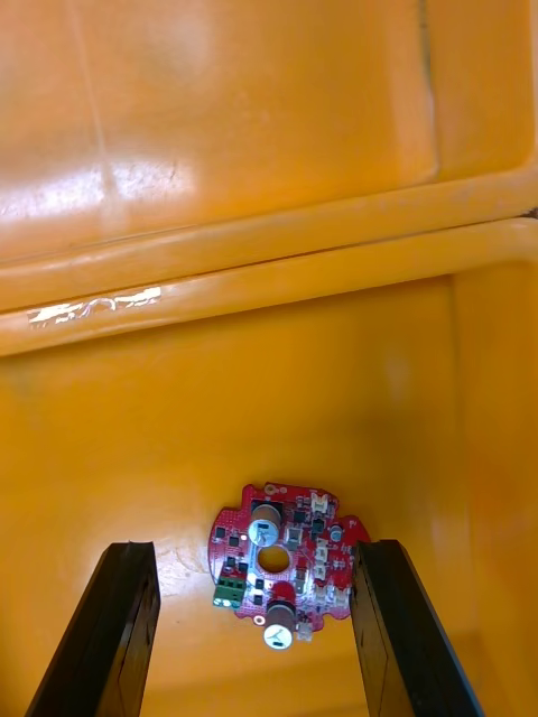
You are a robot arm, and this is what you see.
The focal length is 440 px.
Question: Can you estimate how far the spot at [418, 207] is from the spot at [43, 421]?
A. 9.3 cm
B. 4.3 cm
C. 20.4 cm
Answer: C

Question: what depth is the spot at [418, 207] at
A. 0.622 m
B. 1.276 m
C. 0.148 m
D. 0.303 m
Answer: C

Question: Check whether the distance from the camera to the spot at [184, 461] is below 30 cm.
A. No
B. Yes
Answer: B

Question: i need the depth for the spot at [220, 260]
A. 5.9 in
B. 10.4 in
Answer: A

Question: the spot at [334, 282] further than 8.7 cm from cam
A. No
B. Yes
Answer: B

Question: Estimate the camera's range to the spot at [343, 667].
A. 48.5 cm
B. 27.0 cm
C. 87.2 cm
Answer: B

